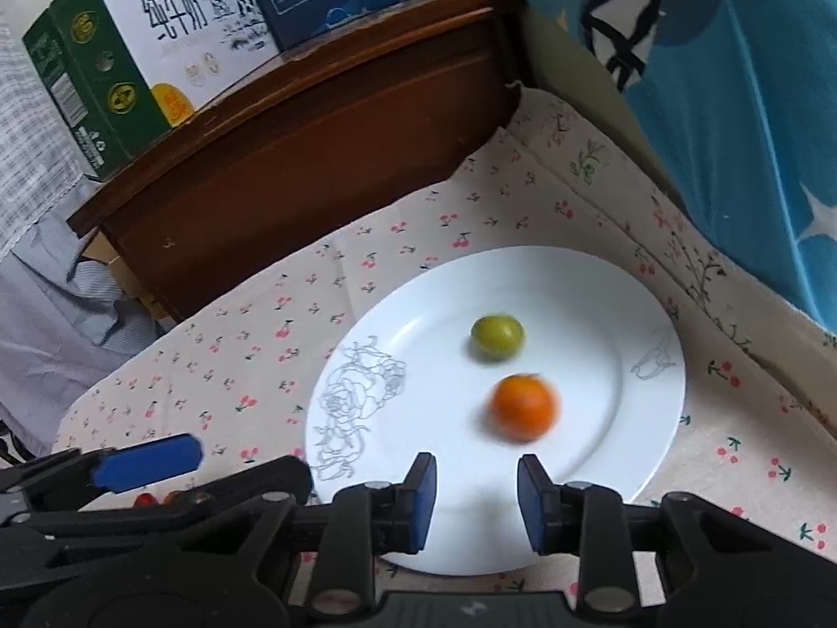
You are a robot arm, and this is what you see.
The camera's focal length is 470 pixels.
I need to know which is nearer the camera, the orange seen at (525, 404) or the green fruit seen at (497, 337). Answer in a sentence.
The nearer to the camera, of the orange seen at (525, 404) and the green fruit seen at (497, 337), is the orange.
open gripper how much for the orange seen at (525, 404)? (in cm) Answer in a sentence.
From the image, the width of the orange seen at (525, 404) is estimated at 3.0 cm.
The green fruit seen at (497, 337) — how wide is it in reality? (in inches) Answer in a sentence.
The estimated width of the green fruit seen at (497, 337) is 1.1 in.
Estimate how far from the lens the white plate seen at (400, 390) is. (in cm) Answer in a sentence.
The range from the camera to the white plate seen at (400, 390) is 26.3 cm.
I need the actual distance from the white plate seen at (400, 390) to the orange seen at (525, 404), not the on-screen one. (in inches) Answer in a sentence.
The segment joining the white plate seen at (400, 390) and the orange seen at (525, 404) has a length of 3.4 in.
